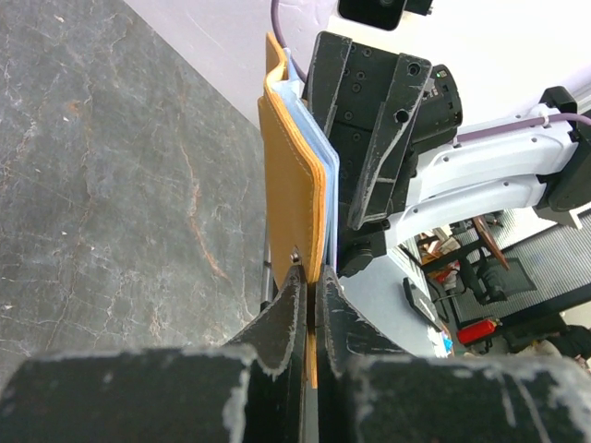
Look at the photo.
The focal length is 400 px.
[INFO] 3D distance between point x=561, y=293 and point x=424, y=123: 4285 millimetres
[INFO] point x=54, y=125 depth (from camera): 366 millimetres
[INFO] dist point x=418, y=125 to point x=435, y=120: 14 millimetres
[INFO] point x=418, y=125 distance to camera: 326 millimetres
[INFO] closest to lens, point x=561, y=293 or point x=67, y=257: point x=67, y=257
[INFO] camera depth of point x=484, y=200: 445 millimetres
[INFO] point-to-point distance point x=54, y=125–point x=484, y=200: 443 millimetres
